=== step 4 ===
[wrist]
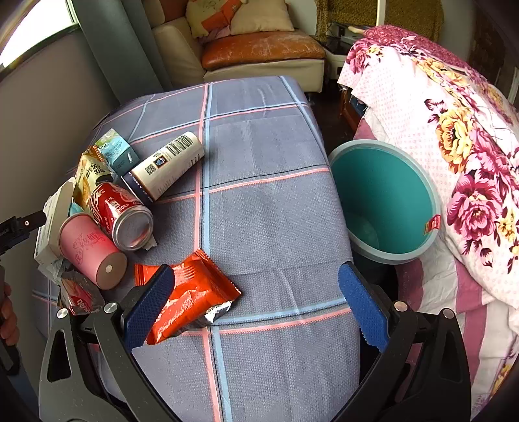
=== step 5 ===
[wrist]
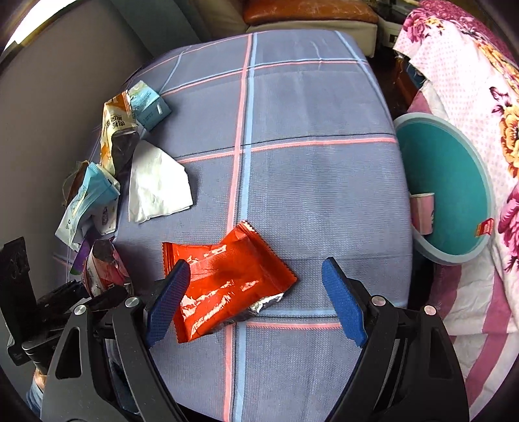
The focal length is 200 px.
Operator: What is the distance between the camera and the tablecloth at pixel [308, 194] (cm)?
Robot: approximately 16.3 cm
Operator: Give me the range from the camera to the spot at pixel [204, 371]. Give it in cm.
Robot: approximately 13.5 cm
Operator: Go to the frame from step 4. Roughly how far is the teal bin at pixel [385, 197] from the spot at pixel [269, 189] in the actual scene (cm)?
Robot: approximately 33.6 cm
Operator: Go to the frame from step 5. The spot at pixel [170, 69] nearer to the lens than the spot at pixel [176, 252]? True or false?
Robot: false
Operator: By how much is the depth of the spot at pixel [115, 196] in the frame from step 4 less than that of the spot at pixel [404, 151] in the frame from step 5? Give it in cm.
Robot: 9.7 cm
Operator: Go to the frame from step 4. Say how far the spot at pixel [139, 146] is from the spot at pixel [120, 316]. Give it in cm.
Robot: approximately 33.6 cm
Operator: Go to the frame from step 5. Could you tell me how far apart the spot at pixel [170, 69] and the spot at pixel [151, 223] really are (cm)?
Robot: approximately 34.2 cm
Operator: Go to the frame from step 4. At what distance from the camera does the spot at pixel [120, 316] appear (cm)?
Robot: approximately 6.0 cm
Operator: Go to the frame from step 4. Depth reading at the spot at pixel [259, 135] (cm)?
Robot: approximately 27.6 cm
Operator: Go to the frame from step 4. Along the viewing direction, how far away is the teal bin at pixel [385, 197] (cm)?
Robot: approximately 39.9 cm
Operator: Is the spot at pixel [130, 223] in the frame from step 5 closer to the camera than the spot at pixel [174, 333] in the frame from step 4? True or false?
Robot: false
